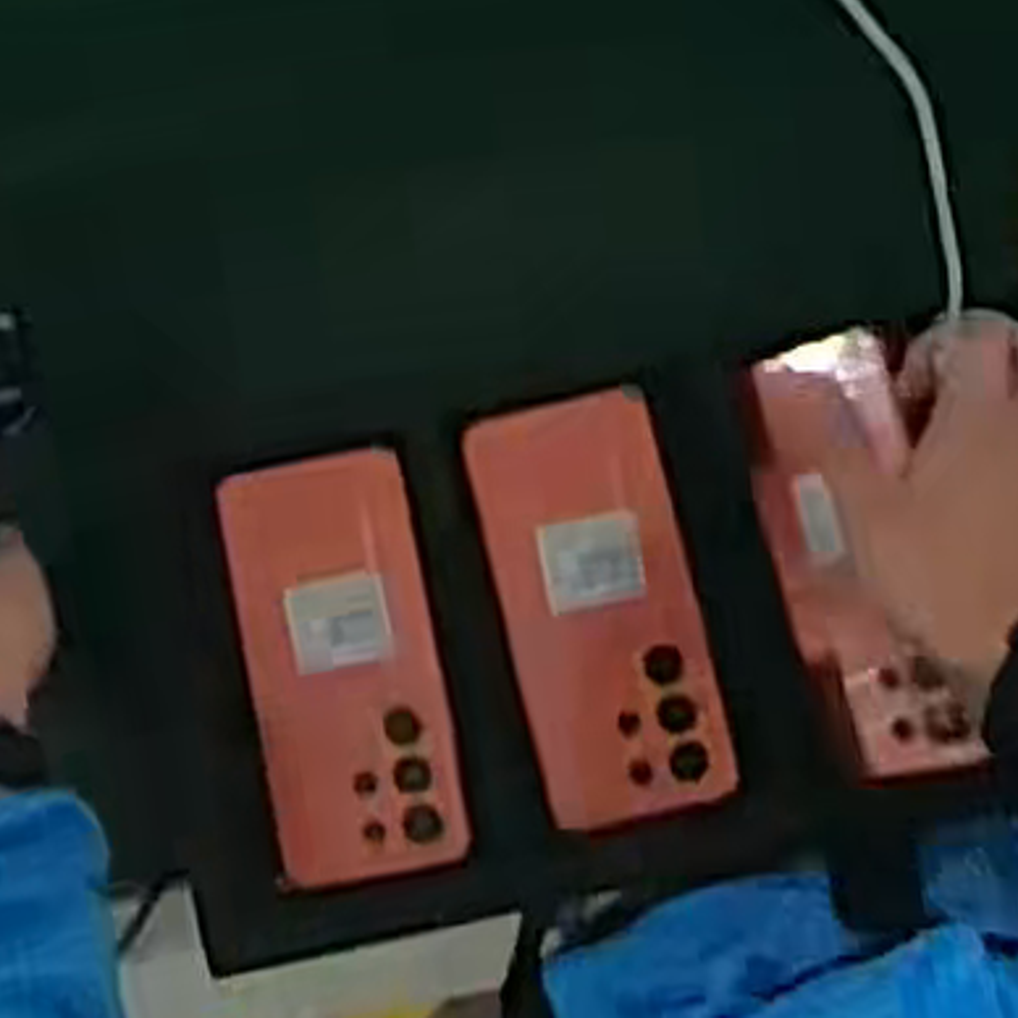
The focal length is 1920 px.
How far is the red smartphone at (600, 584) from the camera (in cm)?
77.4
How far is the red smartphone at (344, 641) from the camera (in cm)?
78.0
